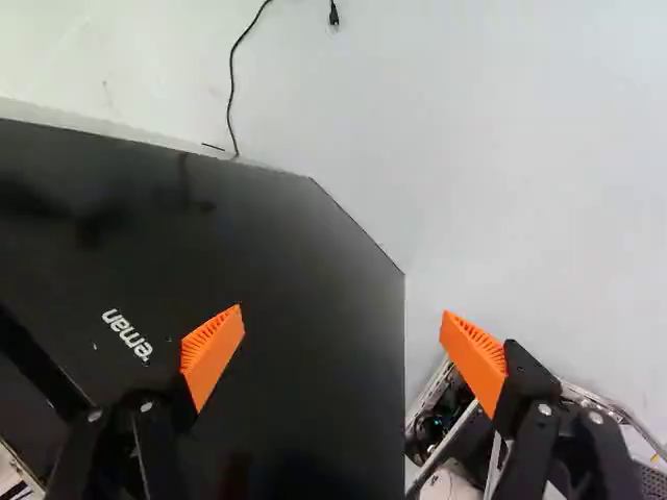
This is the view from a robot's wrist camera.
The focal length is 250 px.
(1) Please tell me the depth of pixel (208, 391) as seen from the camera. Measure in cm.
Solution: around 13cm
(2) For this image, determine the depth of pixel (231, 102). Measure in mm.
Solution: around 850mm
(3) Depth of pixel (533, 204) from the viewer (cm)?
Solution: around 71cm
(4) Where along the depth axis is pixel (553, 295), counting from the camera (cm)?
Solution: around 74cm
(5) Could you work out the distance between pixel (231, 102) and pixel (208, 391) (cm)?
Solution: around 100cm
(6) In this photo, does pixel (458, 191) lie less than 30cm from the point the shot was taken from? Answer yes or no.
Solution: no
